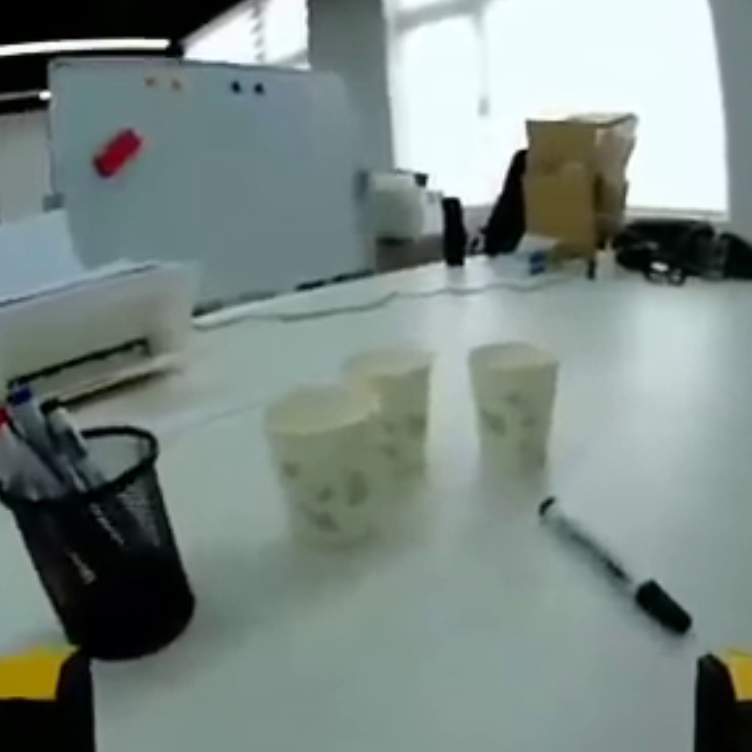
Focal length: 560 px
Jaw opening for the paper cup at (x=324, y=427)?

roughly 5.9 cm

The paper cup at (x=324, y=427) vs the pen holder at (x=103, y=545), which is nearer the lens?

the pen holder

